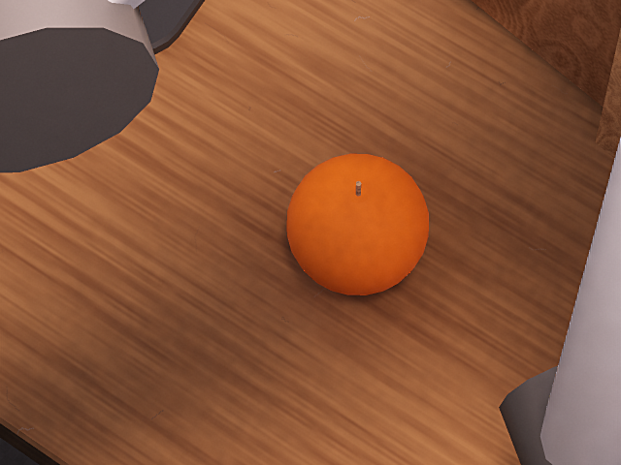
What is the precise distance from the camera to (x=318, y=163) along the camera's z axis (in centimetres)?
107.8

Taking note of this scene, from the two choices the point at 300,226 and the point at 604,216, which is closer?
the point at 604,216

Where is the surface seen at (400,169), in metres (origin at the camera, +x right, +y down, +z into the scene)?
(0.043, -0.030, 1.020)

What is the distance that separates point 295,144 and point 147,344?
0.431 feet

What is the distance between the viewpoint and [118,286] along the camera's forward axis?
1.05m

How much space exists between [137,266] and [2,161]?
60.1 centimetres

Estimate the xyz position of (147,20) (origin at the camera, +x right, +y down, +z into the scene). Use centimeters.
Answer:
(-8.5, -11.0, 110.5)

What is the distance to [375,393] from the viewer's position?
3.351ft

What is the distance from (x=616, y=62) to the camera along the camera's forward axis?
3.310 feet

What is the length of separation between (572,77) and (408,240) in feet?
0.47

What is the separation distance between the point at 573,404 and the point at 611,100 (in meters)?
0.31

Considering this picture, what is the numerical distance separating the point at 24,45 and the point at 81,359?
24.57 inches

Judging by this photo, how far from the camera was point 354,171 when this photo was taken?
100.6cm

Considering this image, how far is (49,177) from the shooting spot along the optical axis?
1076 mm

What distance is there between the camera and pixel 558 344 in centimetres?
103.2

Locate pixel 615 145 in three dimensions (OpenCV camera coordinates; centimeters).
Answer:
(15.2, -4.3, 106.7)

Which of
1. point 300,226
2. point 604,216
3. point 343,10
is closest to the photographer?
point 604,216

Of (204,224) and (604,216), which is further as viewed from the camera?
(204,224)

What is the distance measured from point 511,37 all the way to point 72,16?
2.331ft

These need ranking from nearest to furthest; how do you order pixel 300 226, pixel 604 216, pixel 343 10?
1. pixel 604 216
2. pixel 300 226
3. pixel 343 10

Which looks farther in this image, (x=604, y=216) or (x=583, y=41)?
(x=583, y=41)

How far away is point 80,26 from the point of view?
41.8cm

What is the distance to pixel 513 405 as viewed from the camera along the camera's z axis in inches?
32.87
